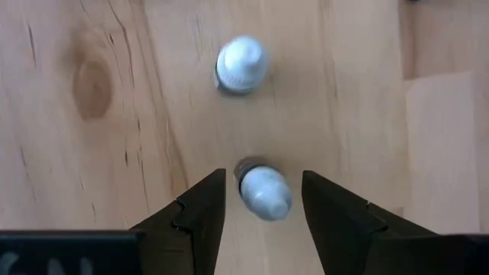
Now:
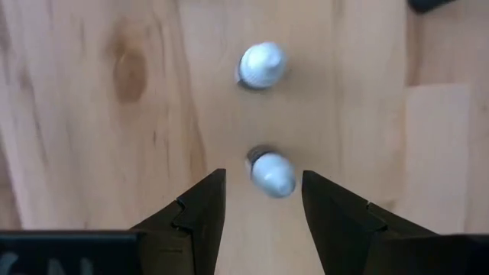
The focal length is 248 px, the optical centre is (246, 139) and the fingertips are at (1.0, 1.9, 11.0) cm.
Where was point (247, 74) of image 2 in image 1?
[225, 76]
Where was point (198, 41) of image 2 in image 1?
[169, 44]
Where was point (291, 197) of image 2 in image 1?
[287, 218]
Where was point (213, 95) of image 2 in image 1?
[191, 103]
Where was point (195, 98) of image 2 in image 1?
[171, 109]
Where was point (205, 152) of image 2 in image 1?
[186, 169]
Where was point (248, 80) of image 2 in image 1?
[228, 84]
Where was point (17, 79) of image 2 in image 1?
out of view
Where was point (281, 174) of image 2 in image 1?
[274, 192]
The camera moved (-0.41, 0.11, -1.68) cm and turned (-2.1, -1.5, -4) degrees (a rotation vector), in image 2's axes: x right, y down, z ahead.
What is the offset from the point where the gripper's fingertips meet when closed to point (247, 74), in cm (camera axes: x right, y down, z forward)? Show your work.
Same point in image 1: (225, 76)
Lens distortion: small
Corrected for the turn = (225, 76) rotated by (2.1, 1.5, 4) degrees = (236, 65)
Shift in x = 236 - 247 = -11 px
Pixels from centre = 236 - 246 = -10 px
Depth = (focal length * move right - pixels from centre * move ahead) / shift = (248 * (-0.41) - (-10) * (-1.68)) / (-11) = (-101.68 - 16.8) / (-11) = -118.48 / (-11) = 10.8 cm
Right of the camera = (x - centre x) * depth / focal length = (247 - 246) * 10.8 / 248 = 0.0 cm
Down from the camera = (y - centre y) * depth / focal length = (74 - 139) * 10.8 / 248 = -2.8 cm
From the fingertips = (right, down, depth) - fingertips = (0.0, -2.8, 10.8) - (1.0, 1.9, 11.0) = (-1.0, -4.7, -0.2) cm
Would closing now pinch that exact spot? no
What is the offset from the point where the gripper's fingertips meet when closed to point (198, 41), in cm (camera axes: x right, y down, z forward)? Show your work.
Same point in image 1: (169, 44)
Lens distortion: small
Corrected for the turn = (169, 44) rotated by (2.1, 1.5, 4) degrees = (182, 29)
Shift in x = 182 - 198 = -16 px
Pixels from centre = 182 - 246 = -64 px
Depth = (focal length * move right - pixels from centre * move ahead) / shift = (248 * (-0.41) - (-64) * (-1.68)) / (-16) = (-101.68 - 107.52) / (-16) = -209.2 / (-16) = 13.1 cm
Right of the camera = (x - centre x) * depth / focal length = (198 - 246) * 13.1 / 248 = -2.5 cm
Down from the camera = (y - centre y) * depth / focal length = (41 - 139) * 13.1 / 248 = -5.2 cm
From the fingertips = (right, down, depth) - fingertips = (-2.5, -5.2, 13.1) - (1.0, 1.9, 11.0) = (-3.5, -7.1, 2.1) cm
Would closing now pinch that exact spot? no
